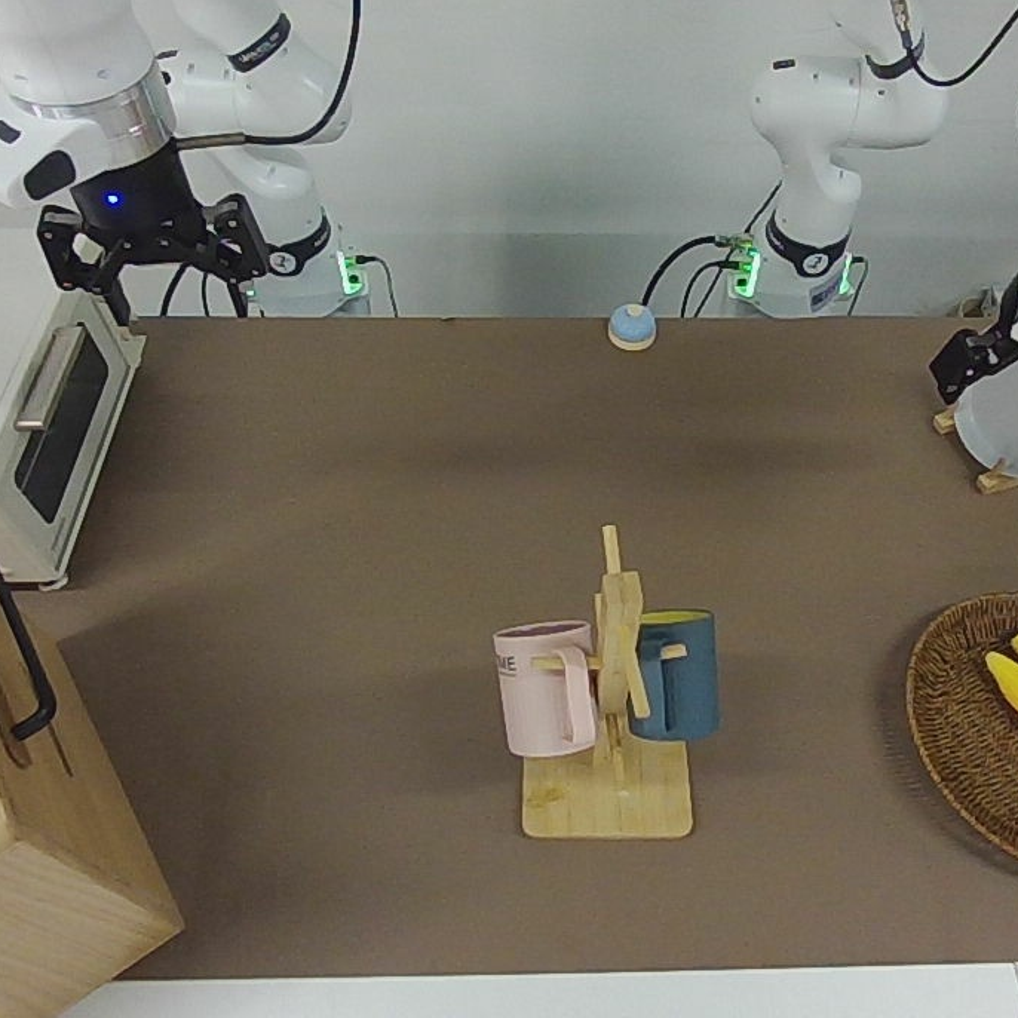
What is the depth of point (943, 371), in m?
0.825
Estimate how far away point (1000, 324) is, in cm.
77.5
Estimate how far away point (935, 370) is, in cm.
82.8
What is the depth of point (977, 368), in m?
0.817
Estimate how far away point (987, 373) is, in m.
0.811
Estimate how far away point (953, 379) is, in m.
0.809
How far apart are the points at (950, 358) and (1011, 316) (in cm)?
6.2
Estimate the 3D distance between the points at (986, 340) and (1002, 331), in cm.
1.5
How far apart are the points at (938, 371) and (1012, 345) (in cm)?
6.6
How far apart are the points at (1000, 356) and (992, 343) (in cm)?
2.6
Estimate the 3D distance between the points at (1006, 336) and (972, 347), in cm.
2.8
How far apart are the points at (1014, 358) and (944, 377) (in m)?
0.058
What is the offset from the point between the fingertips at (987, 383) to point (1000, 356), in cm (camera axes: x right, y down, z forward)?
-2.5, -1.5, -7.9
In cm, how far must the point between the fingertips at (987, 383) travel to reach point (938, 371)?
8.8
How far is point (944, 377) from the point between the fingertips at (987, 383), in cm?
8.9
